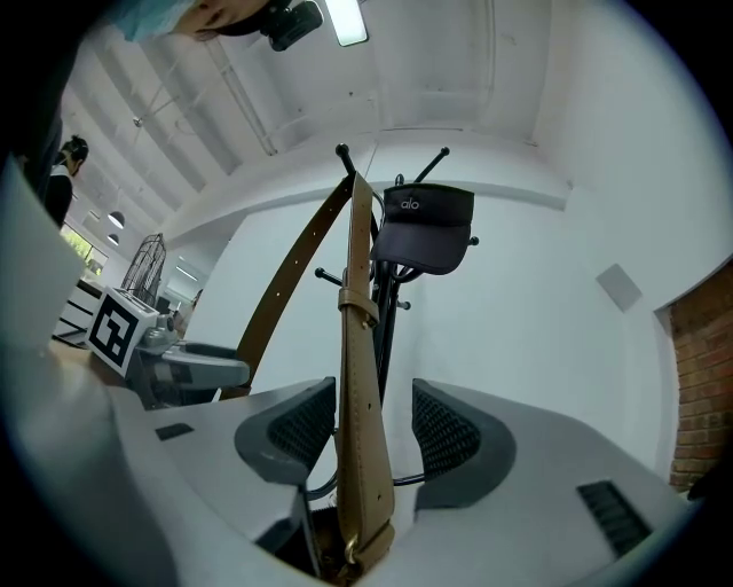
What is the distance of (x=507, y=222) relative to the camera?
0.67 m

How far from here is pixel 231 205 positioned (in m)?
1.31

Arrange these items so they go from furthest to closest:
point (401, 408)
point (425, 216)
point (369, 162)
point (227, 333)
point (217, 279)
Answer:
point (369, 162) → point (217, 279) → point (227, 333) → point (401, 408) → point (425, 216)

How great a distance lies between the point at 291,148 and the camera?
1.67 m

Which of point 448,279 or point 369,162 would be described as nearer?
point 448,279

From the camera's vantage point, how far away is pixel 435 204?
0.687 feet

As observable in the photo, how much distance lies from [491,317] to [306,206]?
114.2cm

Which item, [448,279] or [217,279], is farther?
[217,279]

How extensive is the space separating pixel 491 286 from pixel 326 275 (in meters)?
0.58

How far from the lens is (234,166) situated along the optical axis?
2083mm

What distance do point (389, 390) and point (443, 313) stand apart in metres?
0.31

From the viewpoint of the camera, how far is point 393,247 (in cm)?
22.4

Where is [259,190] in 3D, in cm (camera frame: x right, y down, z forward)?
(-97.4, -91.8, 126.2)

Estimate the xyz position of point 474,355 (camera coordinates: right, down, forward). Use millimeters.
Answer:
(334, 196, 478)

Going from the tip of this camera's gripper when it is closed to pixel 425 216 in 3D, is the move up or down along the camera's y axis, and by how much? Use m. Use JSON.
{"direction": "up", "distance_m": 0.157}

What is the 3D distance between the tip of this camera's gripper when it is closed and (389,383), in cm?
45.8

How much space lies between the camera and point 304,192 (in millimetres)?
1015

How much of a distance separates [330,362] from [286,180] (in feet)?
4.71

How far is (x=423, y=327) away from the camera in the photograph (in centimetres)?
55.4

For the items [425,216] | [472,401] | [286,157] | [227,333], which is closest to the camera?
[472,401]

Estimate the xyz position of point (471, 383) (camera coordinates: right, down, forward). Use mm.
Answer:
(311, 273, 445)

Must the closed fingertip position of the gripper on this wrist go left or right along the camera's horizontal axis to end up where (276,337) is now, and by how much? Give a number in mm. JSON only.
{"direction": "left", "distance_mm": 368}

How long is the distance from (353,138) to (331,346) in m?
1.86

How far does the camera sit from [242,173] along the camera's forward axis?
5.878 ft

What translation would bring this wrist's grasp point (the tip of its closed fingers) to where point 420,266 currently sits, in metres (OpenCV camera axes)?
(0.072, -0.086, 0.101)

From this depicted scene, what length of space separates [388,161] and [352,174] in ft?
3.53

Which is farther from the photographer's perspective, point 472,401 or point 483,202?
point 483,202
